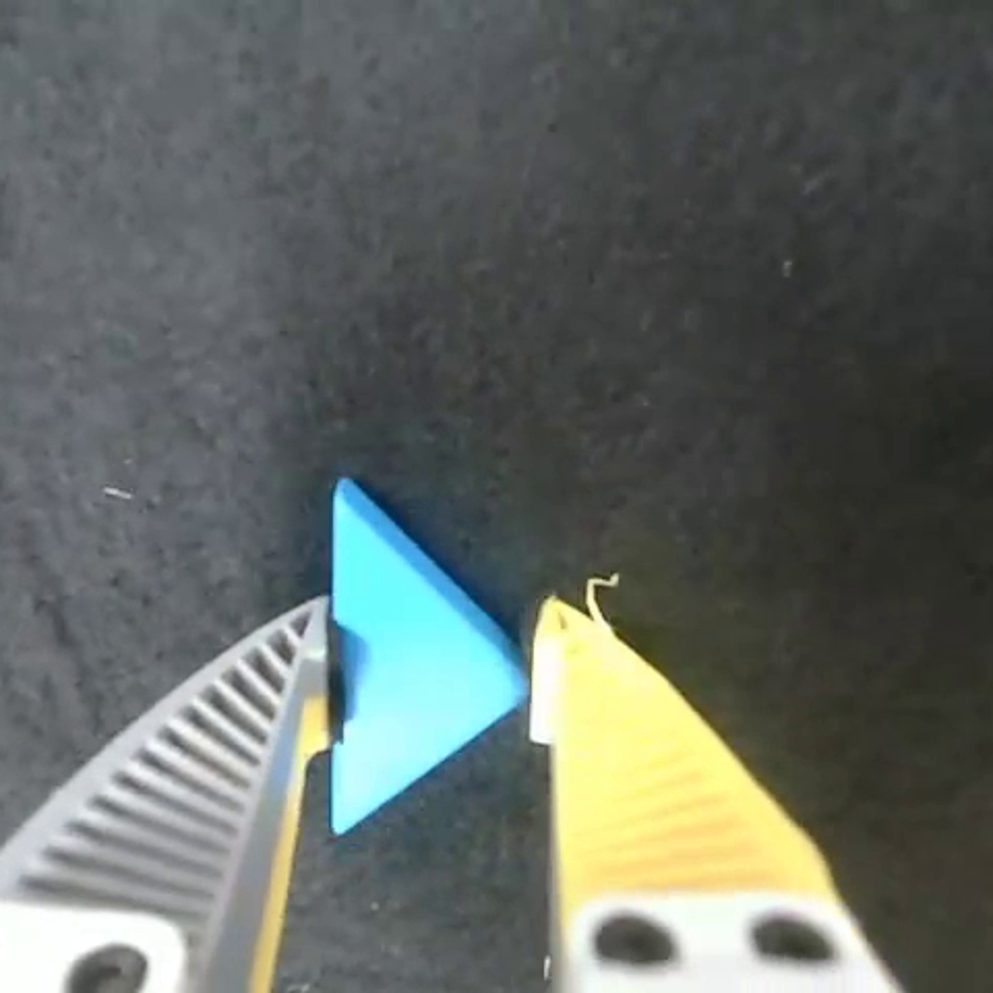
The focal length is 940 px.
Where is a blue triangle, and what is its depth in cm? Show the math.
Position in the image: (406, 663)
Opposite edges: (340, 655), (516, 655)
Apparent size = 516 - 340 = 176 px
True size ≈ 2.0 cm
Depth = focal length · true size / apparent size = 940 · 2.0 / 176 = 10.7 cm
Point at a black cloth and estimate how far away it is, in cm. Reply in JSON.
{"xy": [706, 311], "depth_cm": 9.7}
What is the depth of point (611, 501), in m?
0.105
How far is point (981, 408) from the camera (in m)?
0.099
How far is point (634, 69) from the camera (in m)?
0.088
